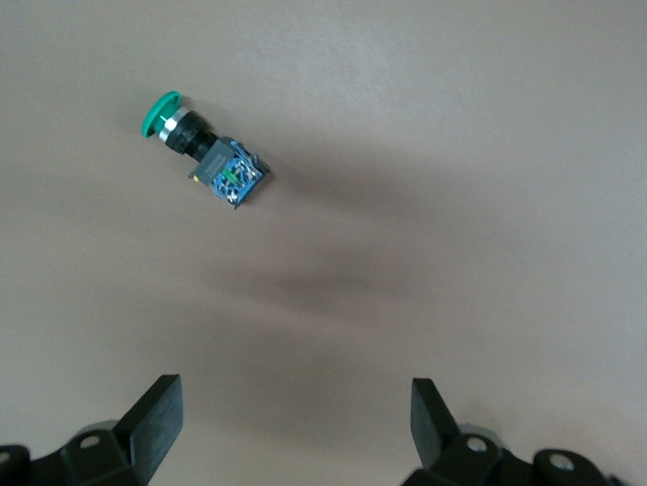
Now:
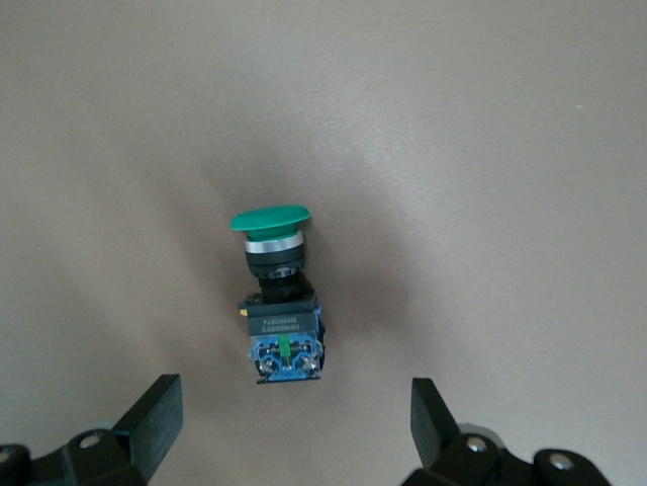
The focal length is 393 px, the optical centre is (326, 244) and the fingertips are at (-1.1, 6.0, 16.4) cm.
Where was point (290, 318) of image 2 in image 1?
[217, 156]
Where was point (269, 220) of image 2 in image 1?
[154, 111]
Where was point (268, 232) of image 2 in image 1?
[162, 119]
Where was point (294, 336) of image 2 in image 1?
[228, 164]
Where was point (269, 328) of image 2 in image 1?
[212, 172]
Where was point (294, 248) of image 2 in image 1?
[185, 117]
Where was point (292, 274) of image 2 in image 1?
[197, 133]
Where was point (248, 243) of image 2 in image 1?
[160, 136]
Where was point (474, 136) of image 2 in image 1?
out of view
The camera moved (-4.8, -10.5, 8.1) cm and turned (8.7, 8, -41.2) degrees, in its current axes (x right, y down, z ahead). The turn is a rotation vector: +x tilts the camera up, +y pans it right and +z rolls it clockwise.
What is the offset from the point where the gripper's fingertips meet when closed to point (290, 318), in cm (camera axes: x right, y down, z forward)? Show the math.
In image 1: (217, 156)
Lens distortion: small
Corrected for the turn = (217, 156) rotated by (-8.7, -8, 41.2) degrees = (231, 142)
Disparity in y = 142 − 318 = -176 px
Pixels from centre = 142 − 244 = -102 px
Depth = (focal length × move down − pixels from centre × move ahead) / disparity = (393 × (-10.5) − (-102) × 8.1) / (-176) = (-4126.5 − (-826.2)) / (-176) = -3300.3 / (-176) = 18.8 cm
Right of the camera = (x − centre x) × depth / focal length = (290 − 326) × 18.8 / 393 = -1.7 cm
Down from the camera = (y − centre y) × depth / focal length = (318 − 244) × 18.8 / 393 = 3.5 cm
Offset = (right, down, depth) − fingertips = (-1.7, 3.5, 18.8) − (-1.1, 6.0, 16.4) = (-0.6, -2.5, 2.4) cm
If I closed now, would that point be between the fingertips? no
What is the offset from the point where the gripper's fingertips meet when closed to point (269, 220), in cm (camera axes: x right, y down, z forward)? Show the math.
In image 1: (154, 111)
Lens distortion: small
Corrected for the turn = (154, 111) rotated by (-8.7, -8, 41.2) degrees = (214, 68)
Disparity in y = 68 − 220 = -152 px
Pixels from centre = 68 − 244 = -176 px
Depth = (focal length × move down − pixels from centre × move ahead) / disparity = (393 × (-10.5) − (-176) × 8.1) / (-152) = (-4126.5 − (-1425.6)) / (-152) = -2700.9 / (-152) = 17.8 cm
Right of the camera = (x − centre x) × depth / focal length = (269 − 326) × 17.8 / 393 = -2.6 cm
Down from the camera = (y − centre y) × depth / focal length = (220 − 244) × 17.8 / 393 = -1.1 cm
Offset = (right, down, depth) − fingertips = (-2.6, -1.1, 17.8) − (-1.1, 6.0, 16.4) = (-1.5, -7.1, 1.4) cm
If I closed now, would that point be between the fingertips? no
